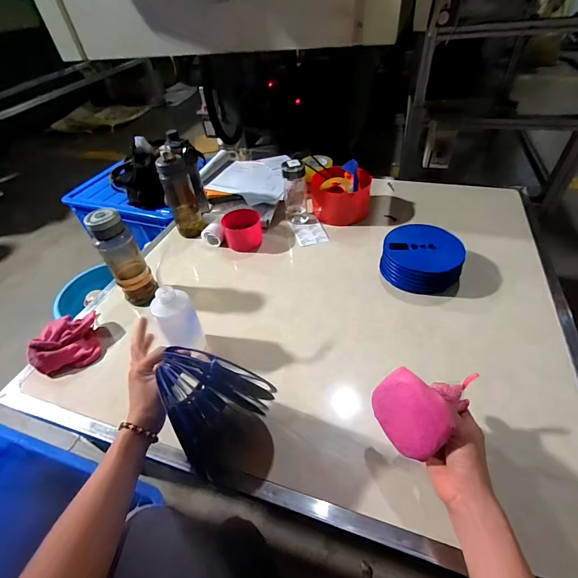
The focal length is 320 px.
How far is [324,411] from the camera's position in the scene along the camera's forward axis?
557mm

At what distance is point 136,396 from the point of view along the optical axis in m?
0.462

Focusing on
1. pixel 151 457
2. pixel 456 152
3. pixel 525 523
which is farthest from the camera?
pixel 456 152

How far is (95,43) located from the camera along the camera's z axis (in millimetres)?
1332

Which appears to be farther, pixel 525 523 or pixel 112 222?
pixel 112 222

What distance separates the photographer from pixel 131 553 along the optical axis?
39.6cm

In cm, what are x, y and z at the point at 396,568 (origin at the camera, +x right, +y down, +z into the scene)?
(25.1, 65.2, 74.7)

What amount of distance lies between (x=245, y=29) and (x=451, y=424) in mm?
1423

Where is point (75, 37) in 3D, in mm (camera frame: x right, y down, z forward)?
(-856, -1010, 1299)

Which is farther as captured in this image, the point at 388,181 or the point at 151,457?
the point at 388,181

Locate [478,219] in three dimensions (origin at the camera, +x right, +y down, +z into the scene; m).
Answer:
(0.555, -0.204, 0.946)

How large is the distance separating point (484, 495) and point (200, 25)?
151.7cm

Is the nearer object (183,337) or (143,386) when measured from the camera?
(143,386)

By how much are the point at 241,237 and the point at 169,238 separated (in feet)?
0.790

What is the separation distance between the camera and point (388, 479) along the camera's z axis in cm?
47.5

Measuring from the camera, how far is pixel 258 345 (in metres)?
0.667

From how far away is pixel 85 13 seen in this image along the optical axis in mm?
1261

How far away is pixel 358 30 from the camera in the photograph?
3.465 feet

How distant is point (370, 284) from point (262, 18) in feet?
3.536

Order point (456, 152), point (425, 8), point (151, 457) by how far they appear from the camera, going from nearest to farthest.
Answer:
point (151, 457), point (425, 8), point (456, 152)

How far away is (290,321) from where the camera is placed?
71.5 cm

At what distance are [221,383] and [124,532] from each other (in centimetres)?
21.4

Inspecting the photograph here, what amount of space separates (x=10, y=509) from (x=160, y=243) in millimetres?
877
